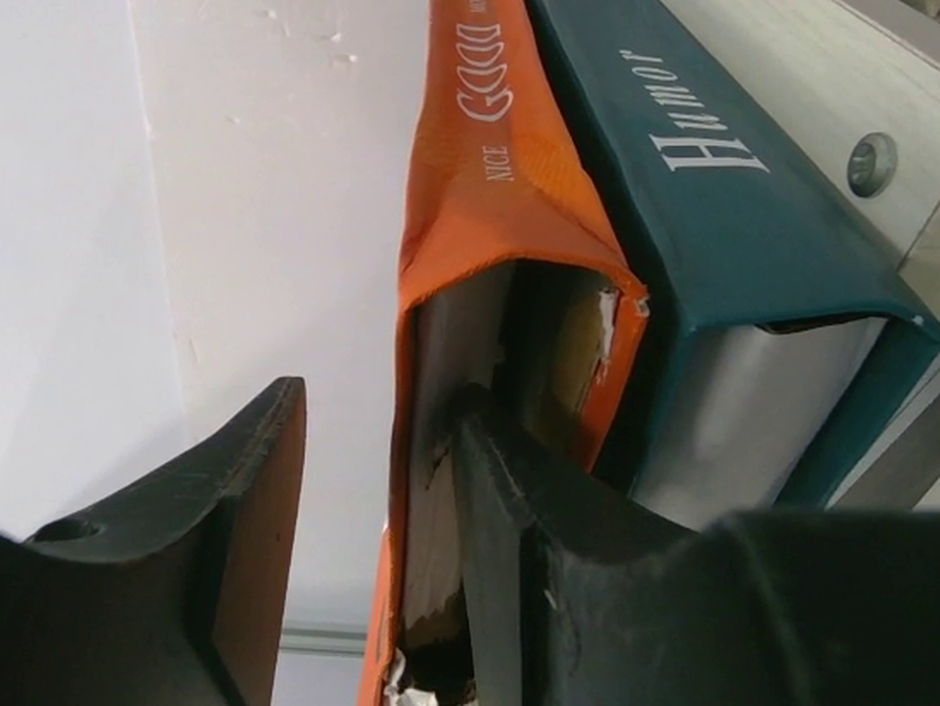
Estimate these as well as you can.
Counting items across the picture from one side, which side, right or left, should you count from for the orange book at (523, 297) to be counted before the teal book at (795, 336)? Answer in JSON.
Answer: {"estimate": "left"}
Suppose the teal book at (795, 336) leans over sideways onto the orange book at (523, 297). Which side of the teal book at (795, 336) should be propped, right or left, camera's view? Answer in JSON.
Answer: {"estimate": "left"}
